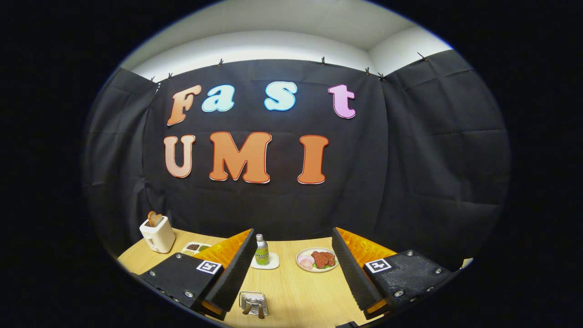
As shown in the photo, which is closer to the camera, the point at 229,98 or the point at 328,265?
the point at 328,265

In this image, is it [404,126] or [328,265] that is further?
[404,126]

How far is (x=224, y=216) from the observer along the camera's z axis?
80.6 centimetres

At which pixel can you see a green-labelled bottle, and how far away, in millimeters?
(261,249), 492 millimeters

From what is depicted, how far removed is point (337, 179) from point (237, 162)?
1.902 feet

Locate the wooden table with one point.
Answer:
(296, 291)

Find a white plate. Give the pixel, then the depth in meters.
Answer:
(301, 265), 0.510 meters

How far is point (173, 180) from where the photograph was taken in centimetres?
75.5

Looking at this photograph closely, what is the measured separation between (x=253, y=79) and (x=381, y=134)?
0.911m

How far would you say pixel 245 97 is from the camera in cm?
75.4

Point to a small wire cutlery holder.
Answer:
(253, 301)

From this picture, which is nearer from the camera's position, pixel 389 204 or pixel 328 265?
pixel 328 265

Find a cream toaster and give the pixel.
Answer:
(156, 236)

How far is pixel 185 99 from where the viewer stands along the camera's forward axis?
2.293 feet

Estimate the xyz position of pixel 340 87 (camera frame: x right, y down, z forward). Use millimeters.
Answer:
(297, -626, 810)

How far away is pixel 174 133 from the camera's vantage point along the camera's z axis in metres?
0.717

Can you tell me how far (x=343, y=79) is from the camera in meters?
0.811

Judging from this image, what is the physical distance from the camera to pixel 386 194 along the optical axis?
842 mm

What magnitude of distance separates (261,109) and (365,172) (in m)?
0.758

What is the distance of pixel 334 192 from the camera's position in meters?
0.856

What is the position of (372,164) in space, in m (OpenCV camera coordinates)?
(0.486, -0.042, 0.851)

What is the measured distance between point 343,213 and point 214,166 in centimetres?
84.9
